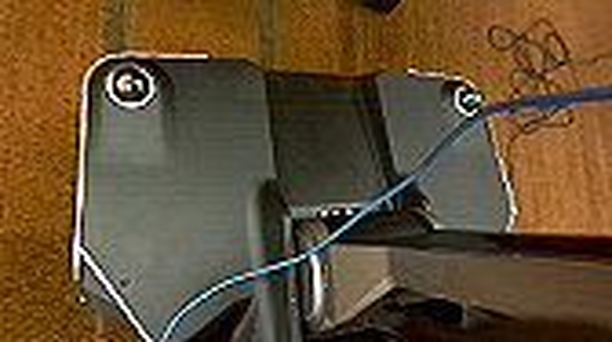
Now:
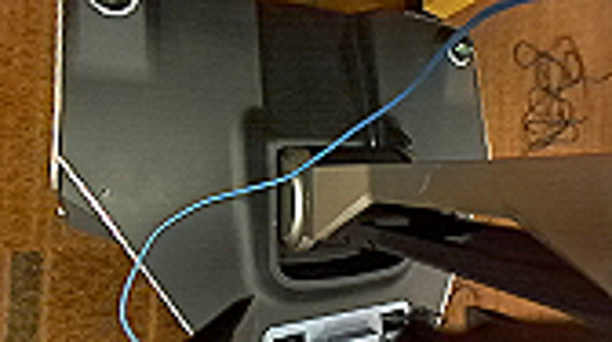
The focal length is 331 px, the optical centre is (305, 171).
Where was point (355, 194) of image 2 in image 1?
[375, 277]
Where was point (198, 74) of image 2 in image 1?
[212, 154]
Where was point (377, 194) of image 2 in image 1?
[398, 278]
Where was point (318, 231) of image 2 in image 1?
[340, 314]
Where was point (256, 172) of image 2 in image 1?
[274, 246]
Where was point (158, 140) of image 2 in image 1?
[175, 222]
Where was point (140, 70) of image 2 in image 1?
[157, 158]
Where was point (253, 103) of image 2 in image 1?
[266, 176]
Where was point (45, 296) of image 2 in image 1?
out of view
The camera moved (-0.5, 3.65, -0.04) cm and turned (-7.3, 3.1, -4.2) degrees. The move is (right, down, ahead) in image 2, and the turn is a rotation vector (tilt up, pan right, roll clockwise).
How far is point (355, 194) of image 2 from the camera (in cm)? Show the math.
In image 1: (375, 277)
Lens distortion: small
Corrected for the turn = (375, 277) rotated by (7.3, -3.1, 4.2) degrees = (348, 235)
Disparity in y = 235 − 194 = 41 px
Pixels from centre = 235 − 171 = 64 px
Depth = (focal length × move down − pixels from centre × move ahead) ÷ disparity = (331 × 3.65 − 64 × (-0.04)) ÷ 41 = (1208.15 − (-2.56)) ÷ 41 = 1210.71 ÷ 41 = 29.5 cm
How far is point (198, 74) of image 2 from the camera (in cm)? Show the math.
In image 1: (212, 154)
Lens distortion: small
Corrected for the turn = (212, 154) rotated by (7.3, -3.1, 4.2) degrees = (194, 103)
Disparity in y = 103 − 74 = 29 px
Pixels from centre = 103 − 171 = -68 px
Depth = (focal length × move down − pixels from centre × move ahead) ÷ disparity = (331 × 3.65 − (-68) × (-0.04)) ÷ 29 = (1208.15 − 2.72) ÷ 29 = 1205.43 ÷ 29 = 41.6 cm
